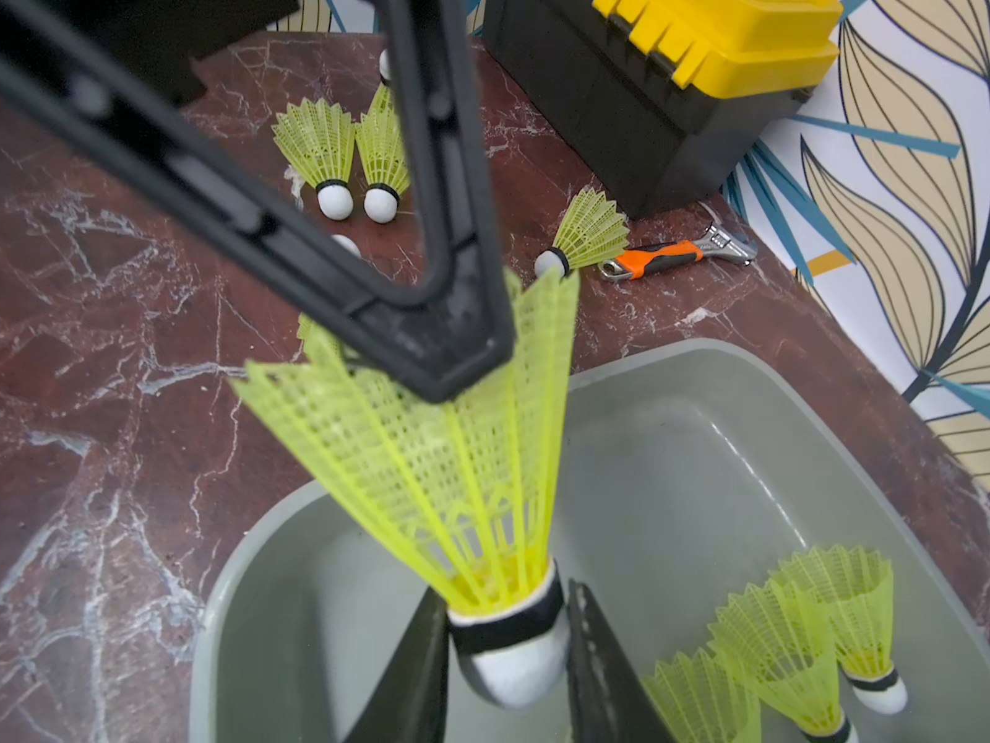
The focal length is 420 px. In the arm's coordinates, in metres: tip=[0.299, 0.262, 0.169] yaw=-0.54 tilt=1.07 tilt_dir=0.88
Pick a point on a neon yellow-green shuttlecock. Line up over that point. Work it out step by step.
Neon yellow-green shuttlecock: at (455, 470)
Going straight down, the gripper lands at: (508, 604)
Offset right in the image ≈ -0.019 m
Offset up in the image ≈ 0.016 m
Image right, in the arm's axes = (cos(yaw), sin(yaw)) = (cos(-0.54), sin(-0.54)) = (0.858, -0.514)
Image up, in the arm's axes = (-sin(yaw), cos(yaw)) = (0.514, 0.858)
Move = offset right * image right + offset up * image up = -0.019 * (0.858, -0.514) + 0.016 * (0.514, 0.858) = (-0.008, 0.023) m
New position = tip + move = (0.299, 0.262) + (-0.008, 0.023) = (0.291, 0.285) m
Distance to move = sqrt((-0.008)^2 + 0.023^2) = 0.024 m
Lined up before moving (within 0.02 m)? 0.024 >= 0.02, so no
